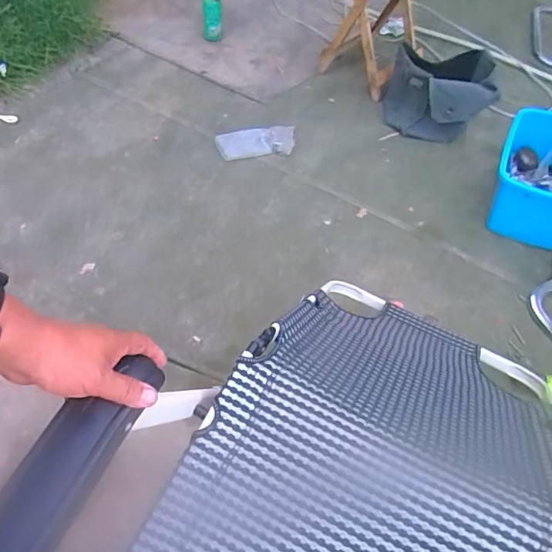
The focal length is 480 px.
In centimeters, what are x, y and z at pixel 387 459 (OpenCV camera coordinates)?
(14.7, 24.1, 63.0)

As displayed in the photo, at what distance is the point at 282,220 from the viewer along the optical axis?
140.4cm

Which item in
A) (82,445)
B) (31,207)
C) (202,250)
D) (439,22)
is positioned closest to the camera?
(82,445)

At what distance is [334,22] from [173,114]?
3.035ft

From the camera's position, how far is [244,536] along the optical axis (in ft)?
1.987

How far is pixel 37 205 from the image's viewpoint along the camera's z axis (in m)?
1.460

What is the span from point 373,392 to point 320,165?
37.59 inches

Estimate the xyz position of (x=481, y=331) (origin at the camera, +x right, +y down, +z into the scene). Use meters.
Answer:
(0.515, 0.140, 1.200)

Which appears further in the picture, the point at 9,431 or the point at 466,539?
the point at 9,431

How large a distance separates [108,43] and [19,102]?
0.460 meters

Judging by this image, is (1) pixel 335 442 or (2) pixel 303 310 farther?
(2) pixel 303 310

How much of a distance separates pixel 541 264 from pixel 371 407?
0.884m

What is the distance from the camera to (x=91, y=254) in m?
1.314

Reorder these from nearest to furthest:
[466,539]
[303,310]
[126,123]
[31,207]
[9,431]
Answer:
[466,539], [303,310], [9,431], [31,207], [126,123]

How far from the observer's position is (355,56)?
74.39 inches

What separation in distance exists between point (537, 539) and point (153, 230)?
1115 millimetres

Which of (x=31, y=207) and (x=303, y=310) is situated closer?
(x=303, y=310)

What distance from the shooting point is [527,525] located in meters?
0.591

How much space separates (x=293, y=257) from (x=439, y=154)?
26.06 inches

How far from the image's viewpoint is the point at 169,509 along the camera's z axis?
599 millimetres

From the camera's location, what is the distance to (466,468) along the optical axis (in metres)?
0.641

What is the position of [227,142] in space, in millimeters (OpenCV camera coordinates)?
(-158, -438, 1570)

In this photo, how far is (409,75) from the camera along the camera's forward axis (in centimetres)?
153.3
